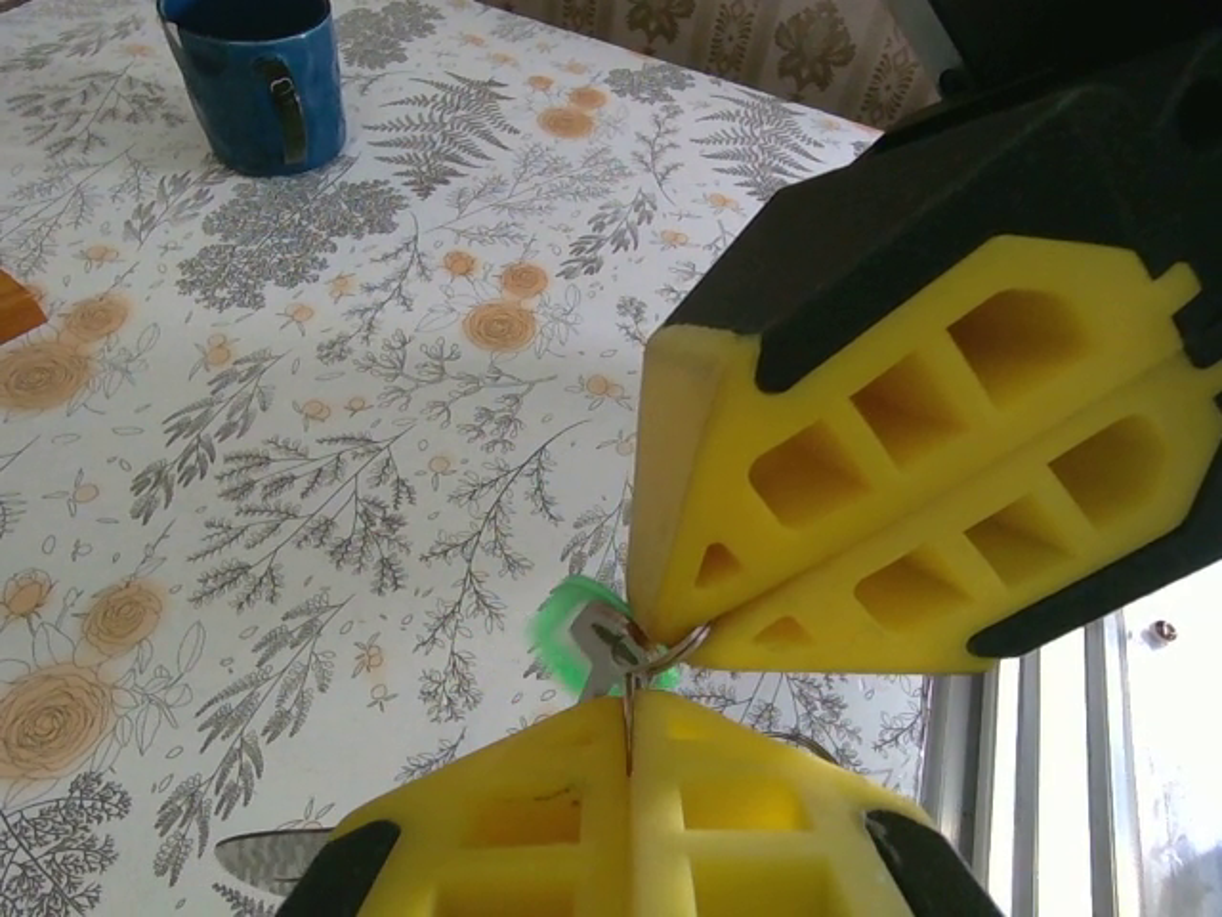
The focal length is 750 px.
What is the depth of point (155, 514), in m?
0.315
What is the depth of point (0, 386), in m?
0.342
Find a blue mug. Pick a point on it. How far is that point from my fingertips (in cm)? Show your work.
Where the fingertips would meet: at (631, 732), depth ≈ 9.4 cm
Blue mug: at (258, 79), depth ≈ 39.8 cm
Ahead = object depth − fingertip depth = 39.8 − 9.4 = 30.4 cm
Right of the fingertips ≈ -19.6 cm
Down from the fingertips ≈ -24.0 cm
Distance = √(ahead² + right² + down²) = √(30.4² + (-19.6)² + (-24.0)²) = 43.4 cm
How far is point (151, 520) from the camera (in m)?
0.313
